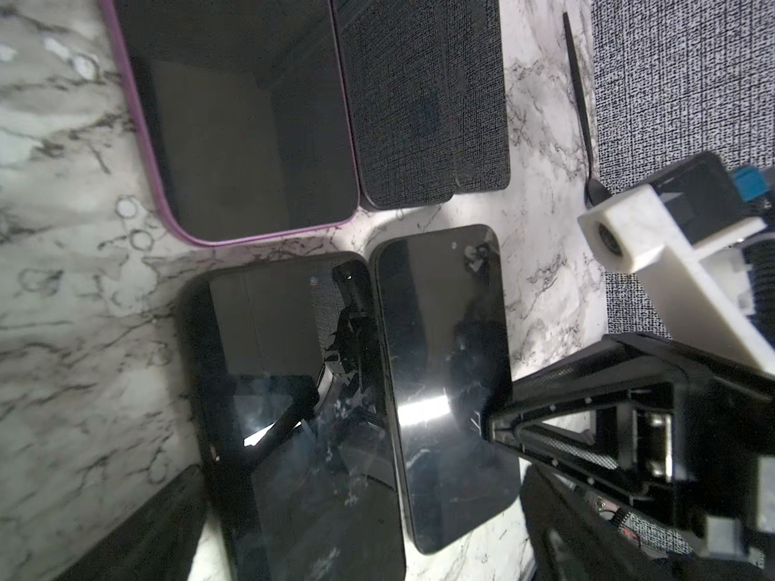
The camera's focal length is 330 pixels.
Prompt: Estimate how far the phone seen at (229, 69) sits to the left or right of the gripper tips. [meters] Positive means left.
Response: +0.037

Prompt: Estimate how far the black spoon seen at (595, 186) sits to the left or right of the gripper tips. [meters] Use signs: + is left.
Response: -0.271

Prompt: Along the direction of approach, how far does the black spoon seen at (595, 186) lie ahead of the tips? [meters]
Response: 0.321

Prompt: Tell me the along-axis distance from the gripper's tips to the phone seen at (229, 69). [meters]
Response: 0.052

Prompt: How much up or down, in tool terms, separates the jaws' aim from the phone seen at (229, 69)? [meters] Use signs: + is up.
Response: +0.101

